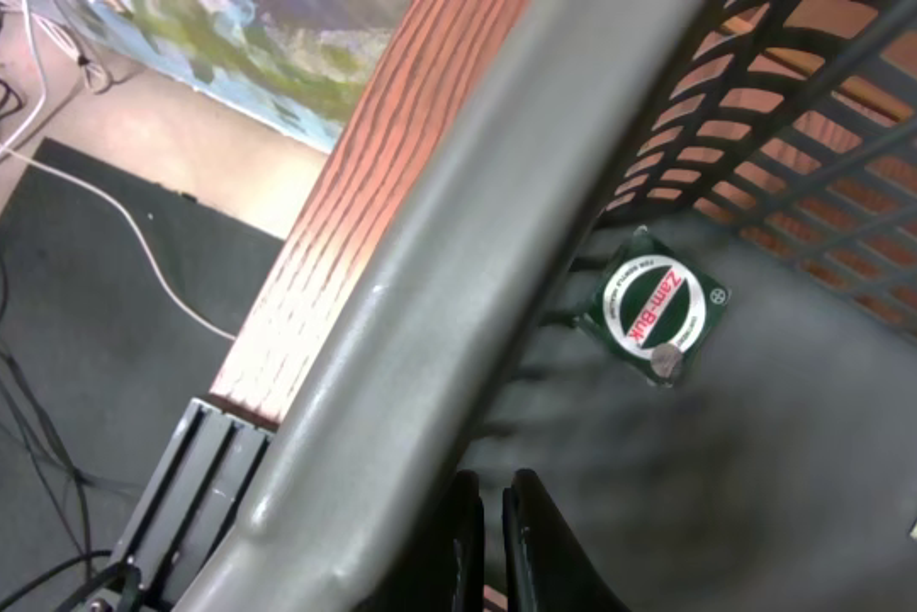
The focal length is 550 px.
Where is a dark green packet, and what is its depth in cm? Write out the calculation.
Location: (656, 305)
Edge pixels: (605, 272), (701, 342)
Apparent span = sqrt((701 - 605)**2 + (342 - 272)**2) = 119 px
Physical span ~ 6.8 cm
Distance from the camera = focal length * physical span / apparent span = 550 * 6.8 / 119 = 31.4 cm
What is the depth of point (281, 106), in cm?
98.5
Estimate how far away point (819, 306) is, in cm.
32.4
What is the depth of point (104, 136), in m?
1.144
